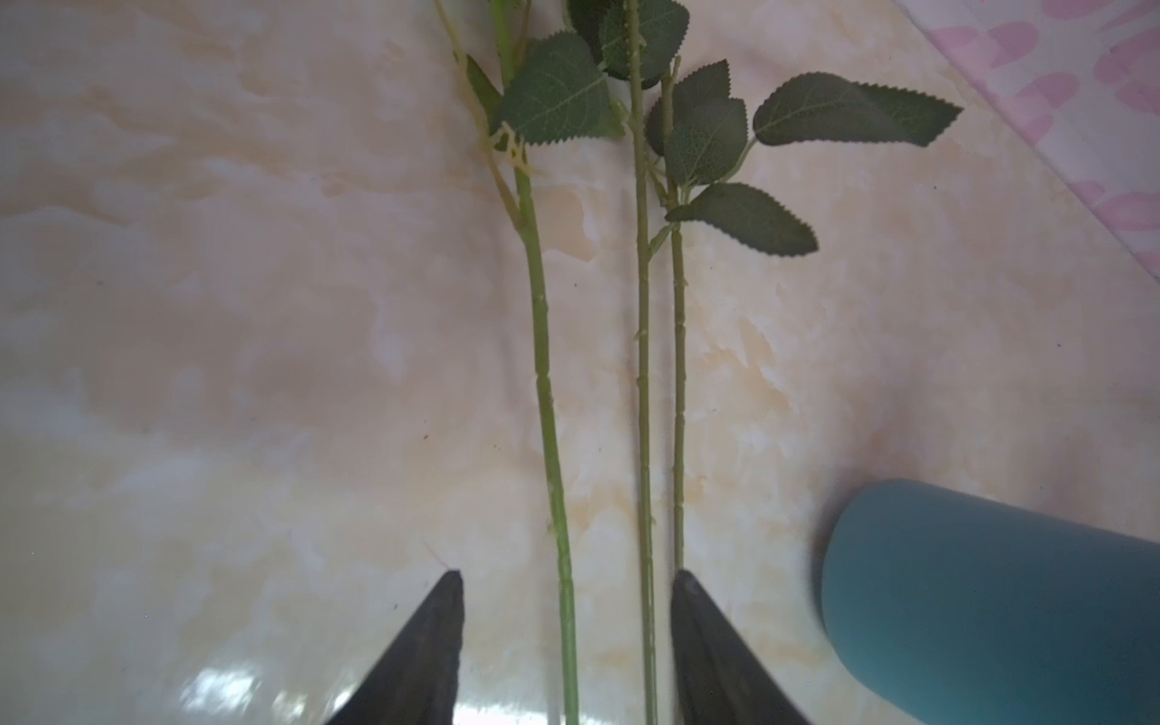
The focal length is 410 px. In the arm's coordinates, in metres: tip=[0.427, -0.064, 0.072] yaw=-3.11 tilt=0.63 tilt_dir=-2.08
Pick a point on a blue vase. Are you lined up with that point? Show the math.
Blue vase: at (991, 596)
Going straight down, the gripper lands at: (501, 517)
Offset right in the image ≈ 0.162 m
Offset up in the image ≈ -0.025 m
Image right, in the arm's axes = (cos(yaw), sin(yaw)) = (cos(-3.11), sin(-3.11)) = (-1.000, -0.032)
Image up, in the arm's axes = (-sin(yaw), cos(yaw)) = (0.032, -1.000)
Move = offset right × image right + offset up × image up = 0.162 × (-1.000, -0.032) + (-0.025) × (0.032, -1.000) = (-0.163, 0.020) m
New position = tip + move = (0.427, -0.064) + (-0.163, 0.020) = (0.264, -0.044) m
Length of the move = √((-0.163)² + 0.020²) = 0.164 m
Lined up (within 0.02 m)? 0.164 ≥ 0.02, so no
